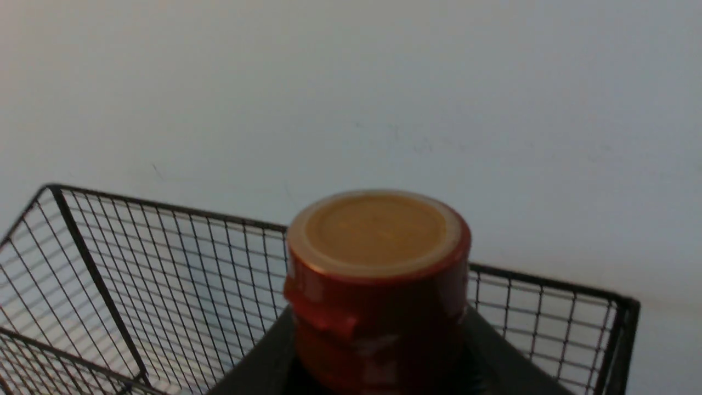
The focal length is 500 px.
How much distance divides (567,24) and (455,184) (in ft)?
0.311

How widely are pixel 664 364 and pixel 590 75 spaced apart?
174mm

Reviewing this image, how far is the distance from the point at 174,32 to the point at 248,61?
0.161 ft

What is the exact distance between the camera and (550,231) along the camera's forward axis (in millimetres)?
261

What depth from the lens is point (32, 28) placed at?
0.336 meters

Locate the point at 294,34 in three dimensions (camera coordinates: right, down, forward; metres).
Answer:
(-0.034, -0.088, 0.254)

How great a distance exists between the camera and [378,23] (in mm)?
235

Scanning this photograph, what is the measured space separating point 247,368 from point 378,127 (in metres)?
0.196

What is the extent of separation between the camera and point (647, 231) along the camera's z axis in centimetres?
24.3

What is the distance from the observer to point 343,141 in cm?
27.9

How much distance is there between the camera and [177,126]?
32.5 centimetres

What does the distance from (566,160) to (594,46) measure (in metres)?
0.054

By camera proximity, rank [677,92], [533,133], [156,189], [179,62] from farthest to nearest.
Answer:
[156,189]
[179,62]
[533,133]
[677,92]

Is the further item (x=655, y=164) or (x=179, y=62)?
(x=179, y=62)

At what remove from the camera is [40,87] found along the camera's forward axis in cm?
36.4

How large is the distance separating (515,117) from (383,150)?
0.236 feet

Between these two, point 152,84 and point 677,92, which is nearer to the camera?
point 677,92

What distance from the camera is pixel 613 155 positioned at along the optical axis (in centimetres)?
22.9

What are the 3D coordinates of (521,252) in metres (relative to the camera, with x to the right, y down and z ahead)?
(0.088, 0.025, 0.275)

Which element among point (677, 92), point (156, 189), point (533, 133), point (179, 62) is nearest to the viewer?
point (677, 92)

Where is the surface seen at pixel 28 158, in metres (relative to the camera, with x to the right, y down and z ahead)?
(-0.282, -0.041, 0.422)

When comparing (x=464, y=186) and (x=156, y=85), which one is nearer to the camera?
(x=464, y=186)

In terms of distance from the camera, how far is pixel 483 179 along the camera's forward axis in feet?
0.851
